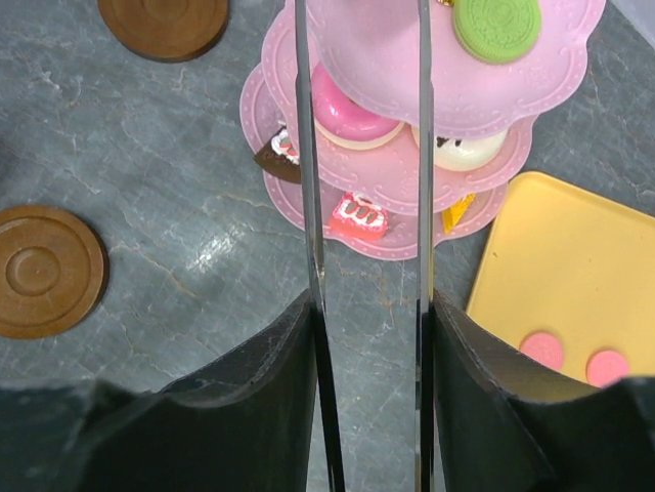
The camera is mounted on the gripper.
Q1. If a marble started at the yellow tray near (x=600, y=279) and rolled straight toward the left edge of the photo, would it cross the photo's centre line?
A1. yes

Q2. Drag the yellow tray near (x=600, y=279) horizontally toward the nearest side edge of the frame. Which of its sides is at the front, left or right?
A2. right

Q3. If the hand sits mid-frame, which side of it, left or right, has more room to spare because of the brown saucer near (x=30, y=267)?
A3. right

